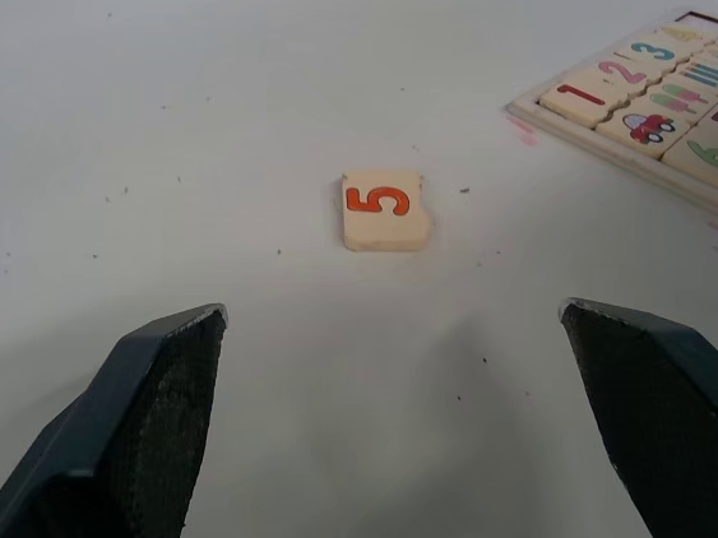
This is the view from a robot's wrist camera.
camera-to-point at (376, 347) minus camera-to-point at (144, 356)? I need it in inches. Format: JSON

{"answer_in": 2.5}

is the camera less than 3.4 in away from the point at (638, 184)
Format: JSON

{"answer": false}

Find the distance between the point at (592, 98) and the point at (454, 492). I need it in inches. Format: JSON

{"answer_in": 7.3}

